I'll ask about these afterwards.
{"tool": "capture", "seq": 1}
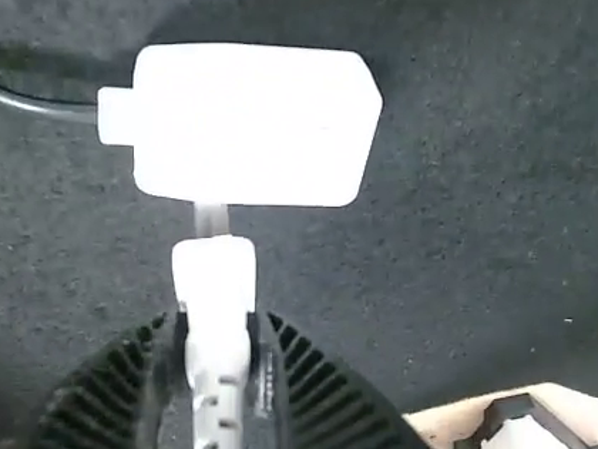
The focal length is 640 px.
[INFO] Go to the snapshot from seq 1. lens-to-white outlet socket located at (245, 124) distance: 12.8 centimeters.
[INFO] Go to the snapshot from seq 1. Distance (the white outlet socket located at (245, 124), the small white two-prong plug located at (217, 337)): 4.2 centimeters.
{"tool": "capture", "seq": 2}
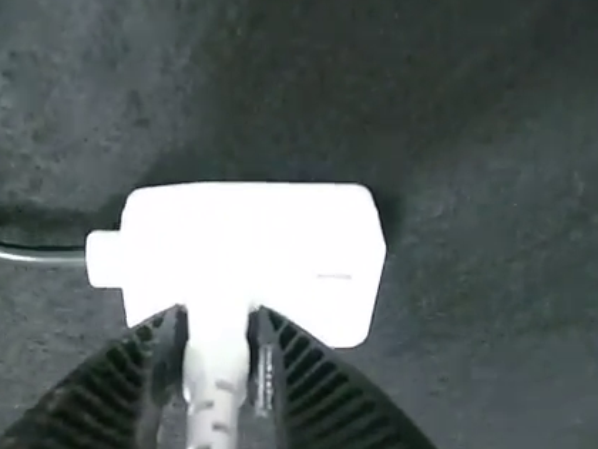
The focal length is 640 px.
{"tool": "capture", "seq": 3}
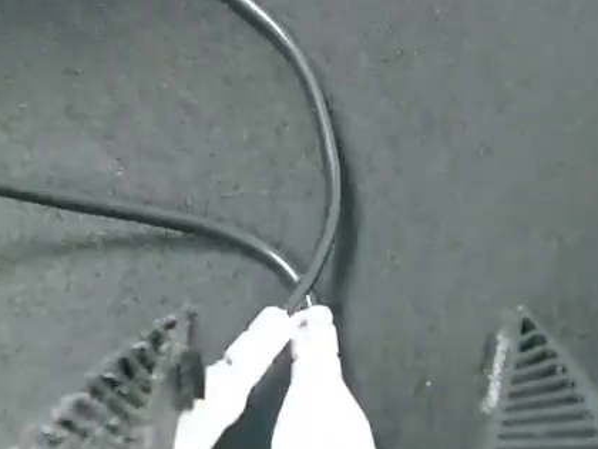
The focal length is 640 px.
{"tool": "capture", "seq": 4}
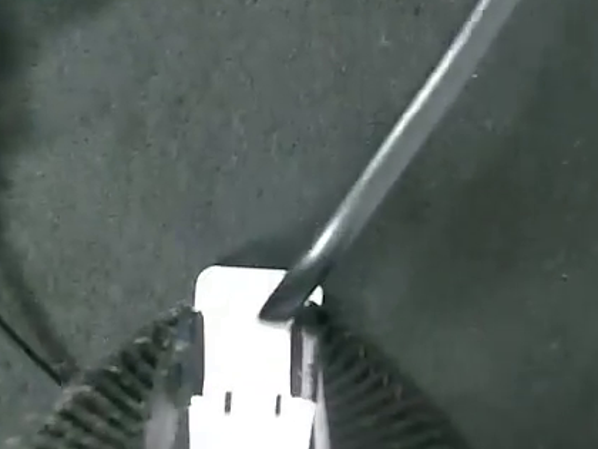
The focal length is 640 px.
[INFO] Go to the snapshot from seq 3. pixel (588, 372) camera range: 13.8 centimeters.
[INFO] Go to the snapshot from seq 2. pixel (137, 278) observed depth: 12.7 centimeters.
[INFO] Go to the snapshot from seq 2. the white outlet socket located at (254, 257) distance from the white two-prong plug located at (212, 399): 2.8 centimeters.
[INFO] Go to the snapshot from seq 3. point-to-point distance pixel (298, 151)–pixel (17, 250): 6.8 centimeters.
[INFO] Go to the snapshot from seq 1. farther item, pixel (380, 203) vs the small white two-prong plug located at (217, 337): Pixel (380, 203).
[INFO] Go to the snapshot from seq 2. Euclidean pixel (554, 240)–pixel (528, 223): 0.9 centimeters.
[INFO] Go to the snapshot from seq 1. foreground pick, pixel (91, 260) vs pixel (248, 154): Pixel (248, 154).
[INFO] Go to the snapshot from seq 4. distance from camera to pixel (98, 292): 16.5 centimeters.
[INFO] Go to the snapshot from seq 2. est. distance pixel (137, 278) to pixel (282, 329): 3.2 centimeters.
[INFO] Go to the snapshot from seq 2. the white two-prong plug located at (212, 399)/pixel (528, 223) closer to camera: The white two-prong plug located at (212, 399).
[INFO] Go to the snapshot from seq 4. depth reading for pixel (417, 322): 17.5 centimeters.
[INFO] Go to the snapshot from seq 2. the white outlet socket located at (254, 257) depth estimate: 12.7 centimeters.
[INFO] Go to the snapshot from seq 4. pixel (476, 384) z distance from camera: 18.1 centimeters.
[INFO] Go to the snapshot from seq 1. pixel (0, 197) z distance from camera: 15.4 centimeters.
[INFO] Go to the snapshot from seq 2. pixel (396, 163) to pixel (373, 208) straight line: 1.0 centimeters.
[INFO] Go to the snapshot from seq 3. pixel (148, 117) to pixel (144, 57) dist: 1.7 centimeters.
